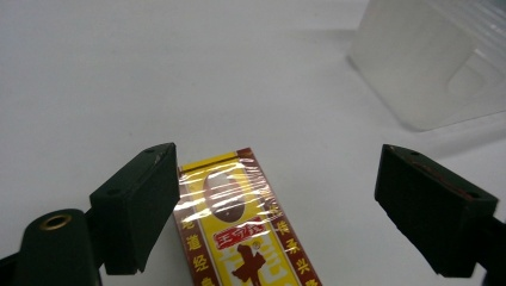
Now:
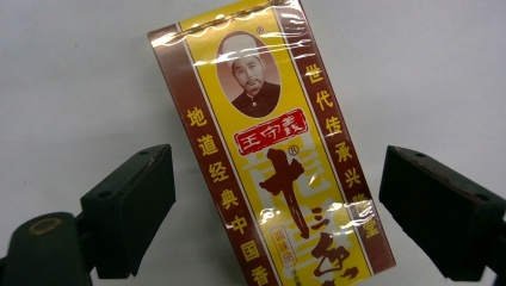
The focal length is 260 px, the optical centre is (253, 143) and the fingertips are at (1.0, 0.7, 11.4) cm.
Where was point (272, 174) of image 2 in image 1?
[241, 264]
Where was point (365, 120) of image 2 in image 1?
[306, 223]
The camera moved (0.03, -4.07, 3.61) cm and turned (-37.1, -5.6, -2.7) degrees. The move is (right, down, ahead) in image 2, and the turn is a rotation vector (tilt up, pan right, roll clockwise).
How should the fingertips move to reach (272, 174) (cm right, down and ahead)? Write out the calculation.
Same point in image 1: (241, 264)
Lens distortion: small
Corrected for the turn = (241, 264) rotated by (37.1, 5.6, 2.7) degrees = (266, 87)
Shift in y = 87 - 174 = -87 px
Pixels from centre = 87 - 143 = -56 px
Depth = (focal length * move down - pixels from centre * move ahead) / shift = (260 * (-4.07) - (-56) * 3.61) / (-87) = (-1058.2 - (-202.16)) / (-87) = -856.04 / (-87) = 9.8 cm
Right of the camera = (x - centre x) * depth / focal length = (272 - 253) * 9.8 / 260 = 0.7 cm
Down from the camera = (y - centre y) * depth / focal length = (174 - 143) * 9.8 / 260 = 1.2 cm
From the fingertips = (right, down, depth) - fingertips = (0.7, 1.2, 9.8) - (1.0, 0.7, 11.4) = (-0.3, 0.5, -1.6) cm
Is that point where the fingertips would close? yes
